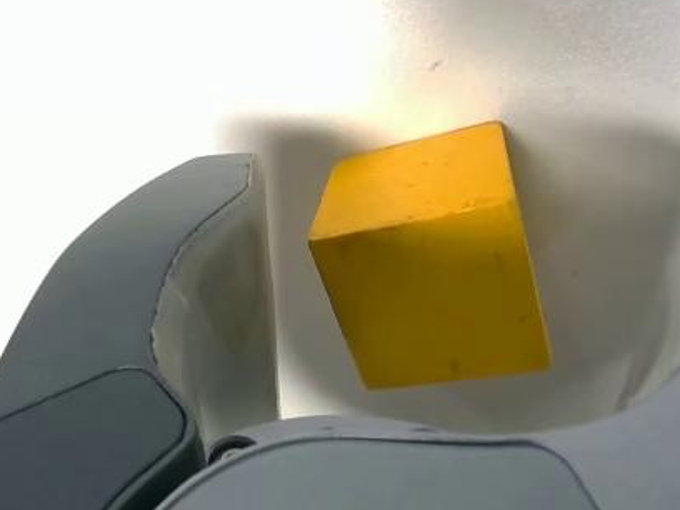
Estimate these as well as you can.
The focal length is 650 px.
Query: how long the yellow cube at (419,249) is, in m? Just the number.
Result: 0.054
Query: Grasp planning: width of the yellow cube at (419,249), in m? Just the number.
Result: 0.038
